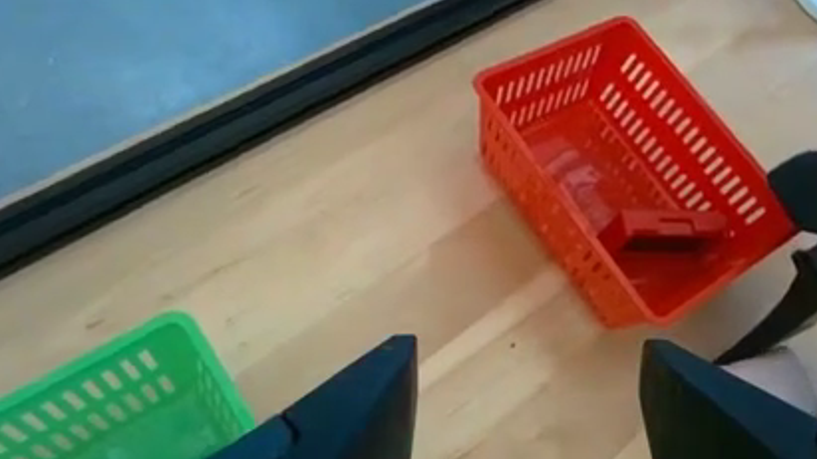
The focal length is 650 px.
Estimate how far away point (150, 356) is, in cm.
24.7
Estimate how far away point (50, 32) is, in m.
1.294
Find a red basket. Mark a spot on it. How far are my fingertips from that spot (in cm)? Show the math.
Where the fingertips would meet: at (526, 365), depth ≈ 11.0 cm
Red basket: at (605, 140), depth ≈ 39.2 cm
Ahead = object depth - fingertip depth = 39.2 - 11.0 = 28.2 cm
Right of the fingertips ≈ 7.4 cm
Down from the fingertips ≈ -8.8 cm
Straight-line distance = √(ahead² + right² + down²) = √(28.2² + 7.4² + (-8.8)²) = 30.5 cm
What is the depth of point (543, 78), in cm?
35.6
